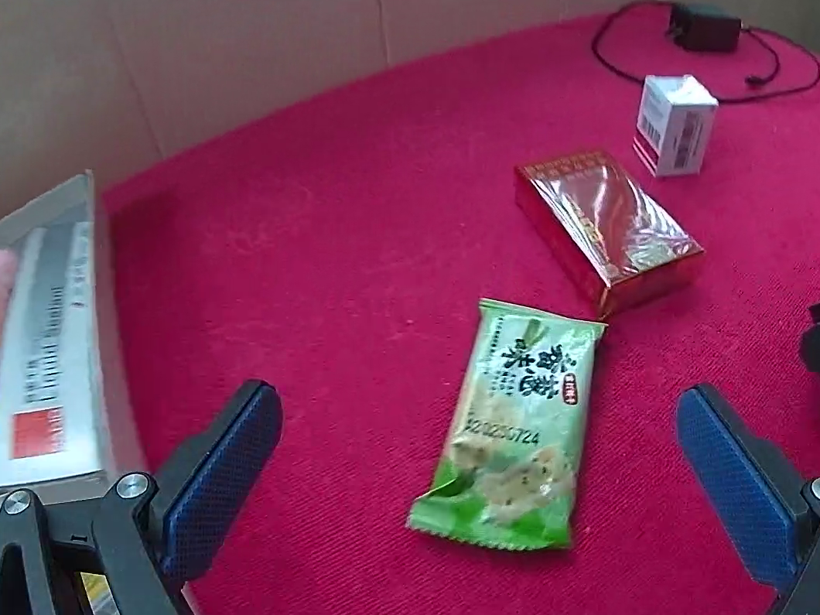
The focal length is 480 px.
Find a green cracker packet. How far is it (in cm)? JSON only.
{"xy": [503, 481], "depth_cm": 13.6}
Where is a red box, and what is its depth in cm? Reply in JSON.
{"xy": [610, 237], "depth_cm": 19.2}
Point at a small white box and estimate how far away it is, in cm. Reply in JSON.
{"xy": [675, 107], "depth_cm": 22.0}
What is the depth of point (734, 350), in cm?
17.7
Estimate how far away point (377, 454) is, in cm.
15.3
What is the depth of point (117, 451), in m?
0.12
